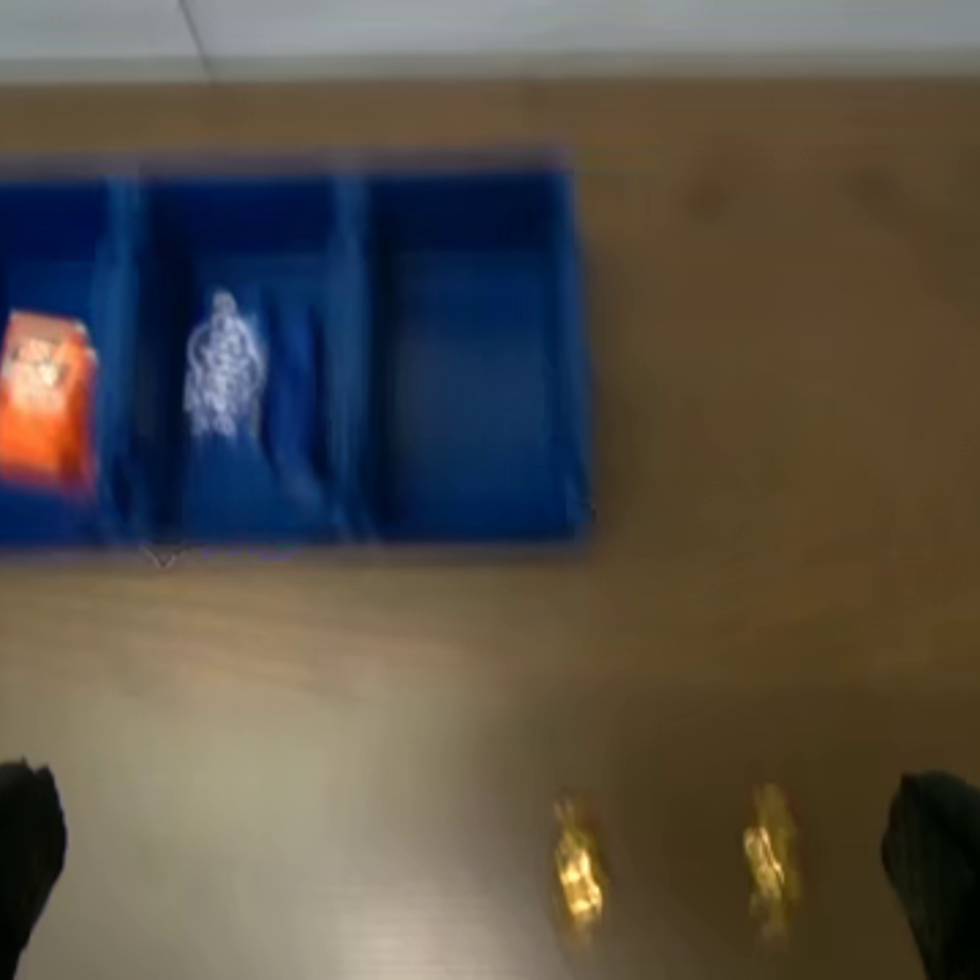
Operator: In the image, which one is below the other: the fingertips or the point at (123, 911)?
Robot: the point at (123, 911)
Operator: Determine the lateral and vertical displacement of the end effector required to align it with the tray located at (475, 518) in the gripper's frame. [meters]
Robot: left: 0.010, then down: 0.138
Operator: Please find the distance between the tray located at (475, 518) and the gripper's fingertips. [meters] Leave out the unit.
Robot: 0.331
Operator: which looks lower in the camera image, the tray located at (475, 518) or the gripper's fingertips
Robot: the gripper's fingertips
